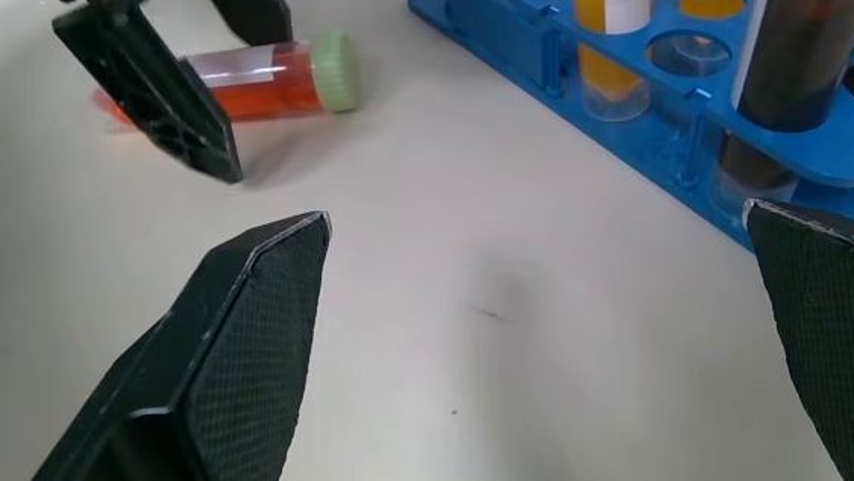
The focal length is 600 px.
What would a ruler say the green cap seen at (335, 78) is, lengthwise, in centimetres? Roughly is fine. around 3 cm
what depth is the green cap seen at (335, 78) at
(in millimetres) It's roughly 253 mm from the lens.
